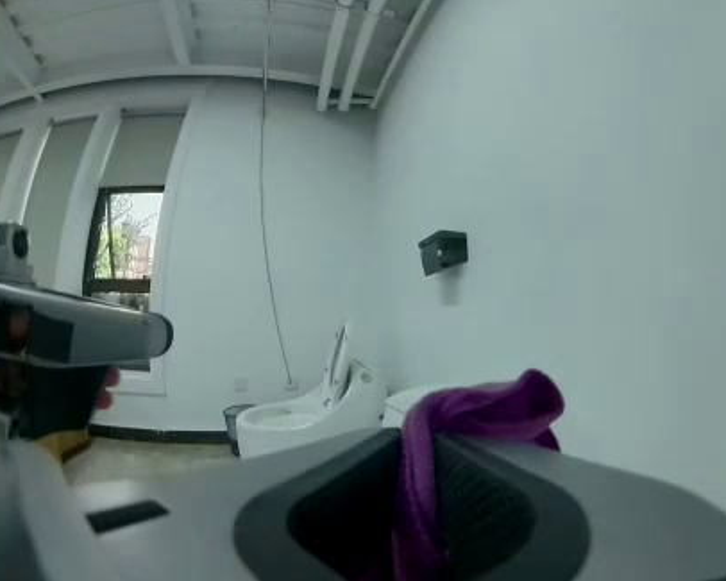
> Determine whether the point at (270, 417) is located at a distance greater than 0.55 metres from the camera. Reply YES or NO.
YES
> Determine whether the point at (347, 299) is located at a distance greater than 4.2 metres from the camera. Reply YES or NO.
NO
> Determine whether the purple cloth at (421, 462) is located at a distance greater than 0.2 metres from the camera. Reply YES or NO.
NO
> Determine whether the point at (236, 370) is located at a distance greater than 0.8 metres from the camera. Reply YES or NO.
YES
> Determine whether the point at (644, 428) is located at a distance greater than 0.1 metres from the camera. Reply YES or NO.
YES
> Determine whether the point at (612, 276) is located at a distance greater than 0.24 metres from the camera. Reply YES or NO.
YES
